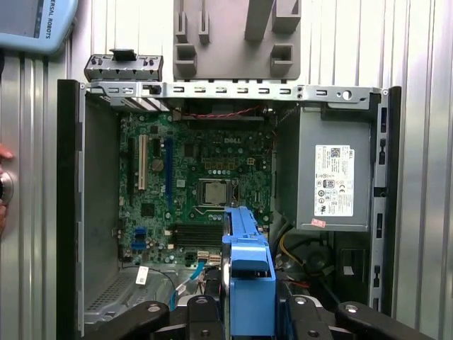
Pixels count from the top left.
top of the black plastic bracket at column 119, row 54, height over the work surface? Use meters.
It reaches 0.139 meters.
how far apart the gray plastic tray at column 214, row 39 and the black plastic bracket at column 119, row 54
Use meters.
Somewhere around 0.180 meters.
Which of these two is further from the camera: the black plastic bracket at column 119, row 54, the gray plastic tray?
The gray plastic tray is the farther one.
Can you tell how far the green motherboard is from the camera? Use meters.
Estimated at 0.447 meters.
